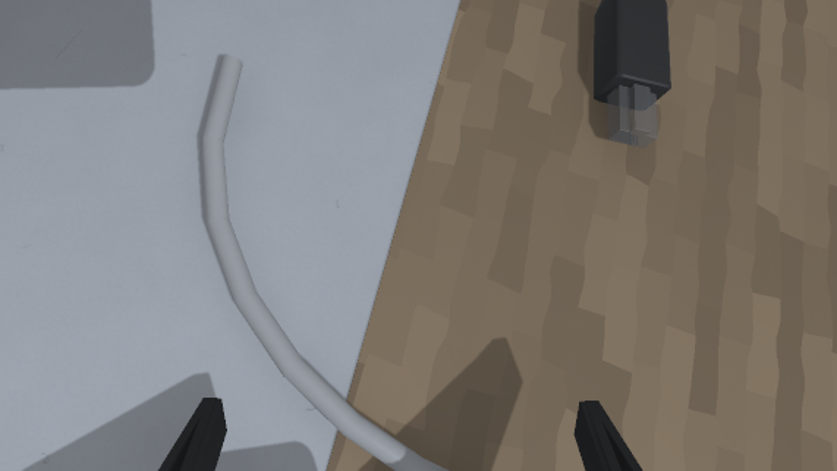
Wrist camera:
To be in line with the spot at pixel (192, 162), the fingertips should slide 2 inches left.
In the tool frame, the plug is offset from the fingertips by 3 inches right, 2 inches up and 3 inches forward.
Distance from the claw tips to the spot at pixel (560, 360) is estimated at 2 inches.
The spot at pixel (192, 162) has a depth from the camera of 6 inches.
